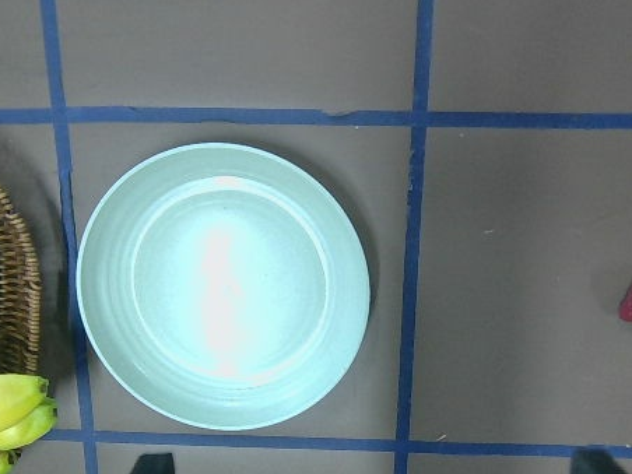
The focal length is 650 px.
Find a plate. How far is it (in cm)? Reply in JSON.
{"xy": [224, 276], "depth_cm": 45.4}
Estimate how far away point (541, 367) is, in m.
0.471
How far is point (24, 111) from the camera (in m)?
0.437
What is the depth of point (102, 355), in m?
0.452
